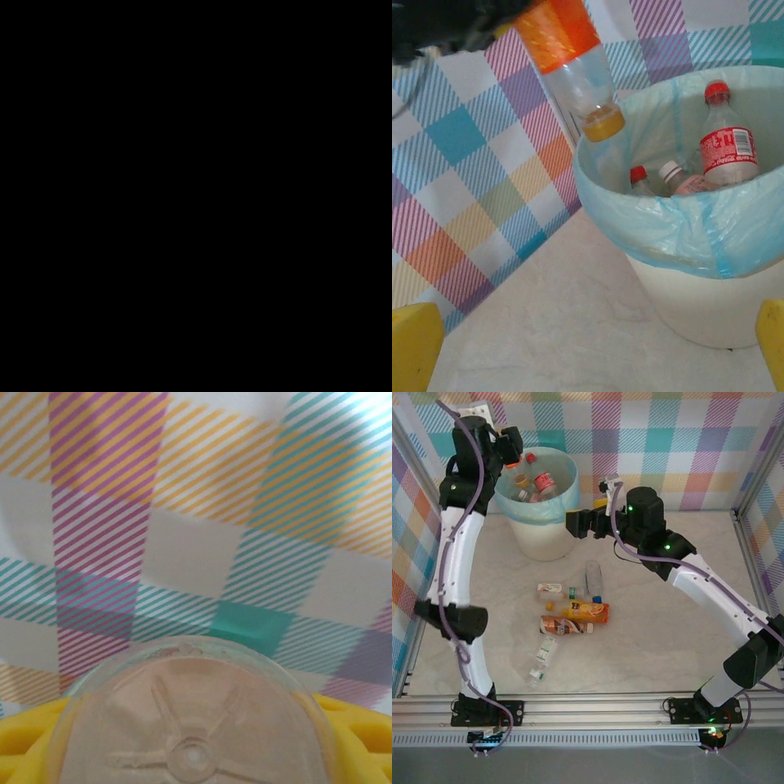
What's the along-axis gap between the gripper tips and the teal-lined cream round bin near x=703, y=225?
[1] 0.074 m [2] 0.153 m [3] 0.036 m [4] 0.017 m
[2] 0.153 m
gripper has to go left to reach the teal-lined cream round bin near x=703, y=225?
[1] No [2] Yes
[1] No
